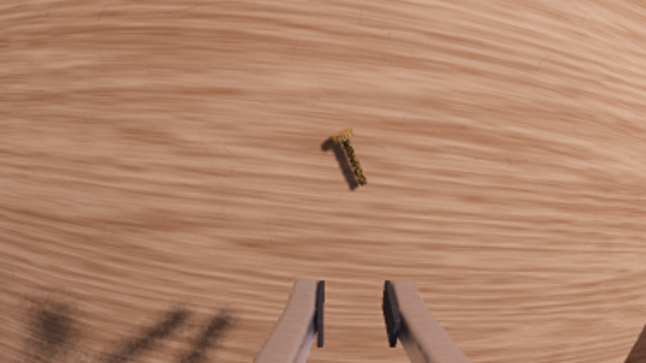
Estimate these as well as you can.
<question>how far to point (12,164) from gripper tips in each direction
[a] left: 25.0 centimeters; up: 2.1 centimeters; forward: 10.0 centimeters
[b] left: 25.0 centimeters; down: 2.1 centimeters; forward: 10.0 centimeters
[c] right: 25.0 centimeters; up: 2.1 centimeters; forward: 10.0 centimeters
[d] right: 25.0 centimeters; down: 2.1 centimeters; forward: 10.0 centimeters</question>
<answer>a</answer>
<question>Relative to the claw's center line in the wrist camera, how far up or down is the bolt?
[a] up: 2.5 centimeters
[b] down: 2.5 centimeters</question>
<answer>a</answer>
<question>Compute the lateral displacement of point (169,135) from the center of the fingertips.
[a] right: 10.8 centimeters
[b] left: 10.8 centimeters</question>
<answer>b</answer>
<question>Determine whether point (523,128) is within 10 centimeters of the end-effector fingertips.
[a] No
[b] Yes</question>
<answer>a</answer>
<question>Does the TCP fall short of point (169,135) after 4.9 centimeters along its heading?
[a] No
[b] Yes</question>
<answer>b</answer>
